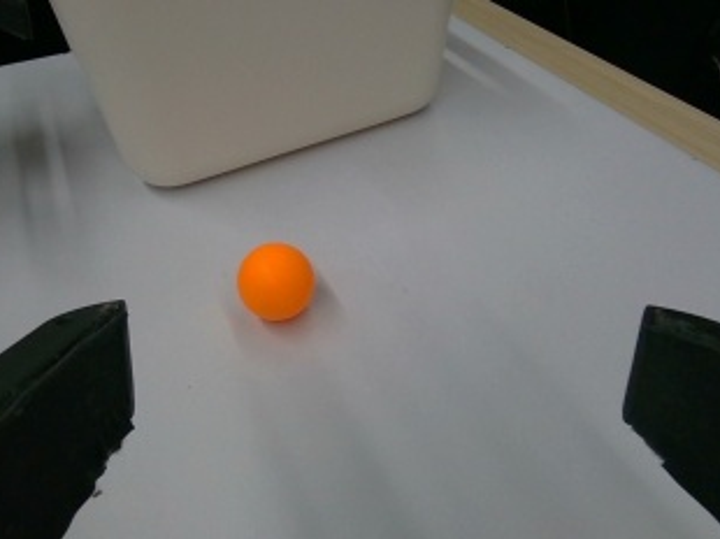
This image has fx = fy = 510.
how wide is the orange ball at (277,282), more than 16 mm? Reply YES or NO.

YES

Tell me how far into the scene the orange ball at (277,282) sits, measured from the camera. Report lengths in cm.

approximately 24.7 cm

